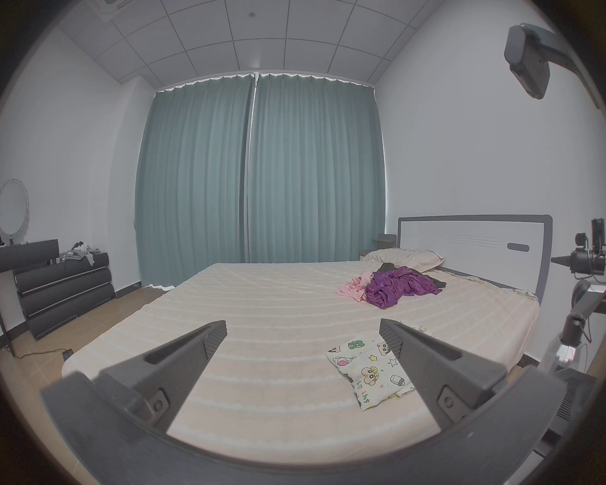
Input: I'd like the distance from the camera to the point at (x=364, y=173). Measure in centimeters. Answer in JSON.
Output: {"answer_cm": 191.5}
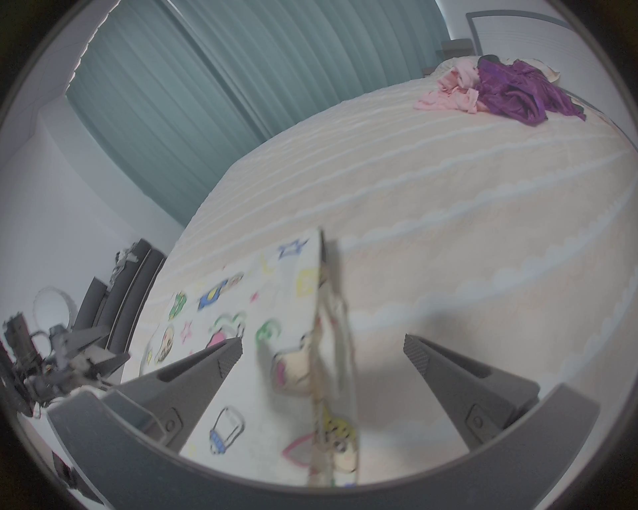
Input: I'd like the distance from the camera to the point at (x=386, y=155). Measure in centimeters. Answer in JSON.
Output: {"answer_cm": 22.8}
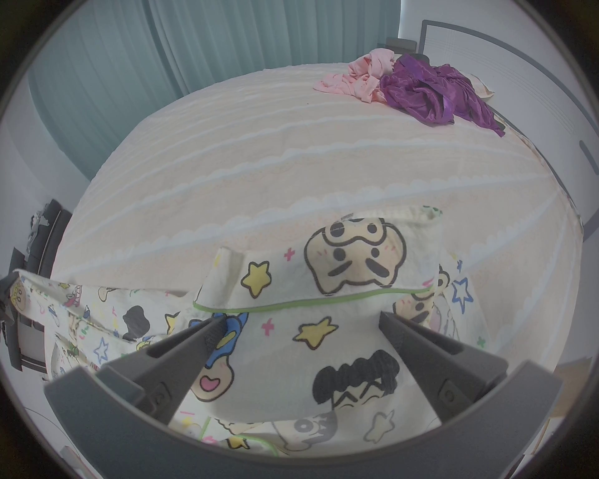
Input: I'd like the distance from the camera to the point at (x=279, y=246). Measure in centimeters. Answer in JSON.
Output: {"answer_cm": 11.4}
